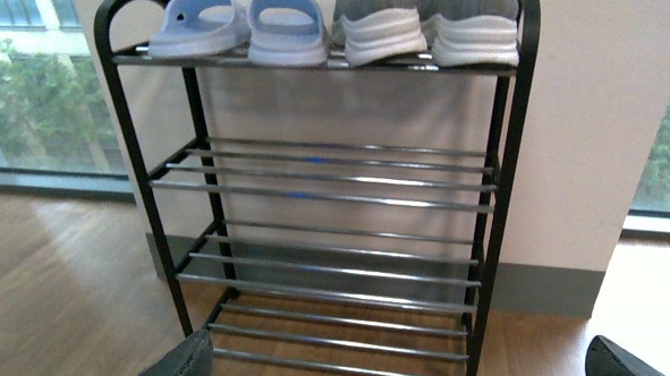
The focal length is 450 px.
<question>Determine the vertical component, in the gripper camera image, of the laced grey shoe at (467, 7)'s offset from the gripper's pointing line. In centimetres, please. Leave out the unit. Use signs: + is up.</question>
<answer>5.3</answer>
<question>How far should I advance the hand so its fingertips are level with the laced grey shoe at (467, 7) (centimetres)? Leave out the unit.</question>
<answer>40.3</answer>
